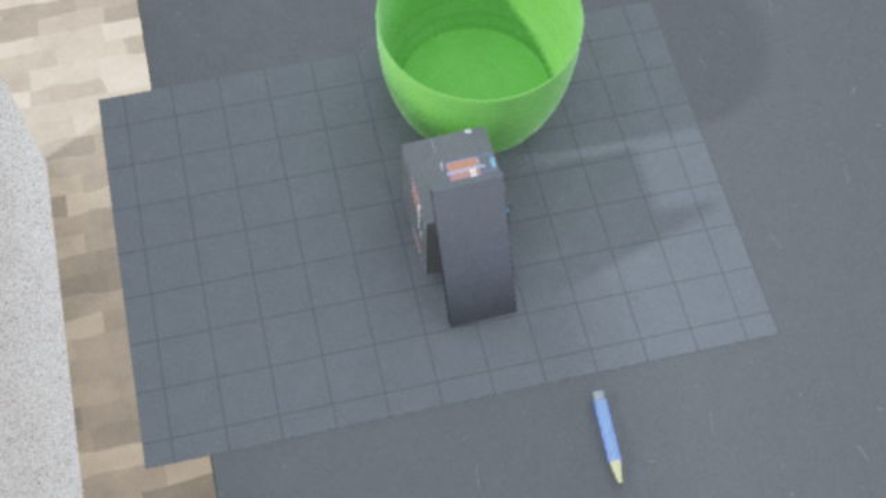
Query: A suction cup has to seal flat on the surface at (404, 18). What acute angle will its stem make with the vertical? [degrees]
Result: 79
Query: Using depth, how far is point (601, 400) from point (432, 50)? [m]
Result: 0.41
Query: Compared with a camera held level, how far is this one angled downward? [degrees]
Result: 62
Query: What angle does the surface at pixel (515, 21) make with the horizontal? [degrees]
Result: 72
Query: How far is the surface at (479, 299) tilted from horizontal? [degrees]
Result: 61
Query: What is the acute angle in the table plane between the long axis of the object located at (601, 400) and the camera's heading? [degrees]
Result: 12
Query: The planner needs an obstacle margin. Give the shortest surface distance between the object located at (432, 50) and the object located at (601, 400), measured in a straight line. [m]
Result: 0.26
